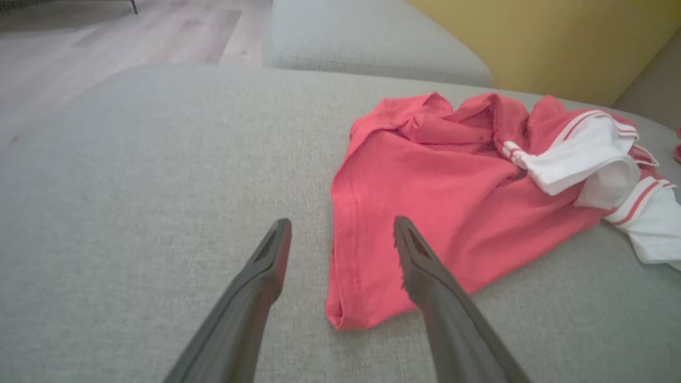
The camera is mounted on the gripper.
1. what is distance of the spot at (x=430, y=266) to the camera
around 3.0 inches
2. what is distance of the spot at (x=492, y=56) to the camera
around 27.2 inches
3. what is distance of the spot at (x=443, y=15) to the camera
around 35.7 inches
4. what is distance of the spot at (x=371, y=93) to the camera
around 13.4 inches
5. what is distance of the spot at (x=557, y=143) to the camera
around 9.2 inches
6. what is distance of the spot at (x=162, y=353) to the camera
around 5.2 inches
